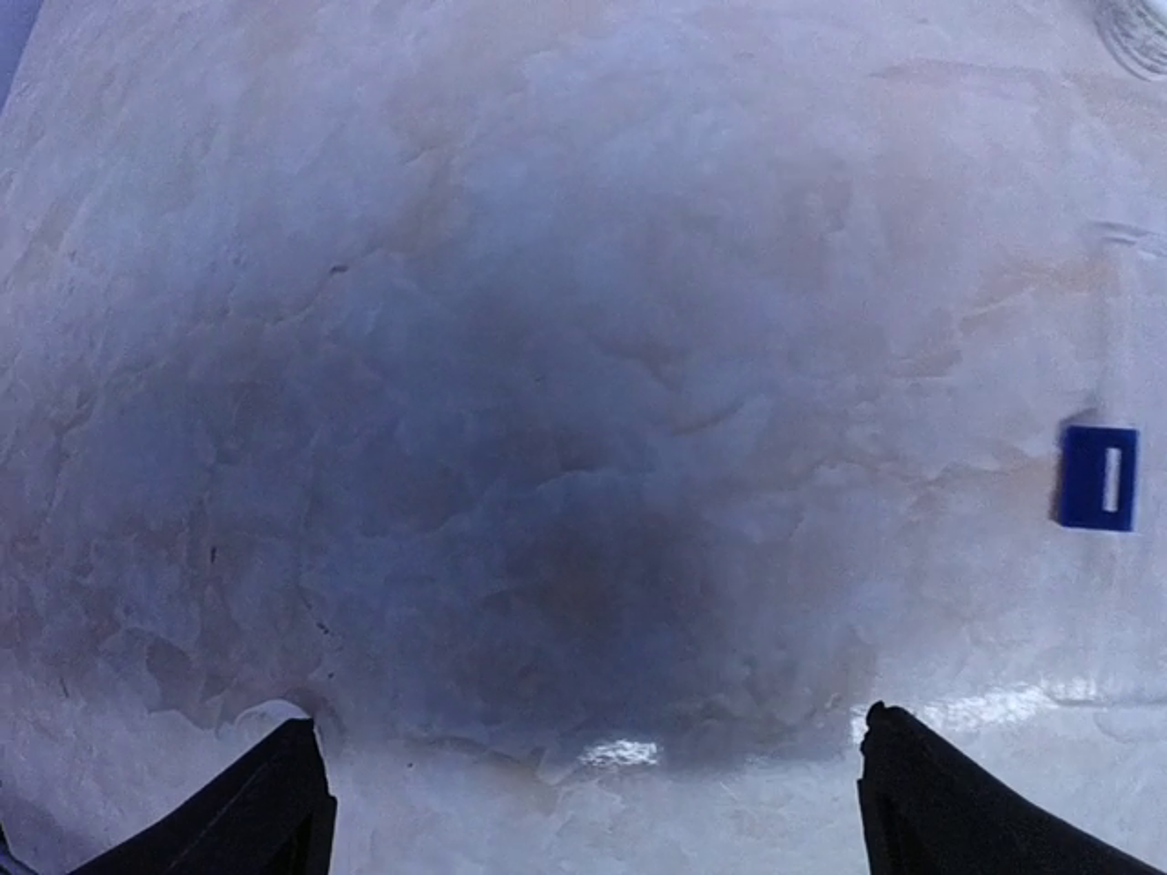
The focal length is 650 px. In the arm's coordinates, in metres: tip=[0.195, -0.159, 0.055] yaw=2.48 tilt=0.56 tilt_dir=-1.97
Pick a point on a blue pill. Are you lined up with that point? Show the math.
Blue pill: pixel (1096, 478)
Spot straight below the gripper: (627, 669)
Offset right in the image ≈ 0.120 m
Offset up in the image ≈ 0.040 m
Image right, in the arm's axes = (cos(yaw), sin(yaw)) = (cos(2.48), sin(2.48)) = (-0.789, 0.614)
Image up, in the arm's axes = (-sin(yaw), cos(yaw)) = (-0.614, -0.789)
Move = offset right × image right + offset up × image up = 0.120 × (-0.789, 0.614) + 0.040 × (-0.614, -0.789) = (-0.119, 0.042) m
New position = tip + move = (0.195, -0.159) + (-0.119, 0.042) = (0.076, -0.117) m
Length of the move = √((-0.119)² + 0.042²) = 0.126 m
Lined up (within 0.02 m)? 0.126 ≥ 0.02, so no
